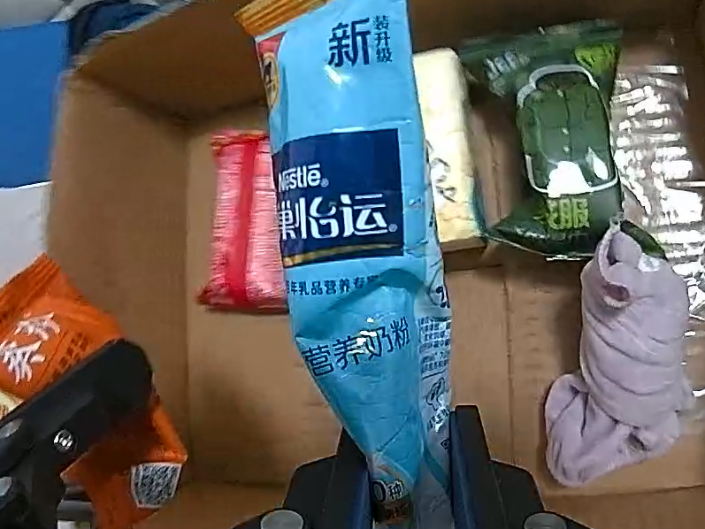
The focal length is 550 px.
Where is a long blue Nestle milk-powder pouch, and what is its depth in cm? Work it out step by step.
Pixel: (368, 303)
Edges: (288, 305), (443, 283)
Apparent size = sqrt((443 - 288)^2 + (305 - 283)^2) = 157 px
True size ≈ 2.5 cm
Distance from the camera = focal length * true size / apparent size = 550 * 2.5 / 157 = 8.8 cm
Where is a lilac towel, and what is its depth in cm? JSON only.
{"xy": [614, 415], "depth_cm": 20.2}
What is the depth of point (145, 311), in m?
0.28
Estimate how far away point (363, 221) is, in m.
0.08
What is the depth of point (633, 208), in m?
0.24
